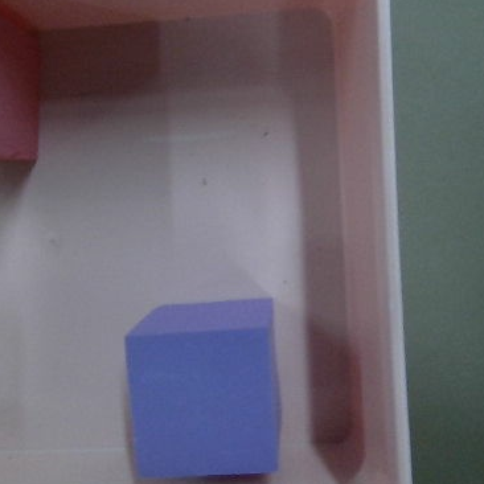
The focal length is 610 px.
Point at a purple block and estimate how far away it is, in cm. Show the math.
Pixel: (202, 388)
Edge pixels: (129, 395), (278, 384)
Span in the image = √((278 - 129)² + (395 - 384)²) = 149 px
Physical span ≈ 6.3 cm
Depth = focal length × physical span / span in the image = 610 × 6.3 / 149 = 25.8 cm
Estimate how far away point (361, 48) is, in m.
0.243
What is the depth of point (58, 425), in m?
0.321
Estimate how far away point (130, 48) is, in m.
0.318
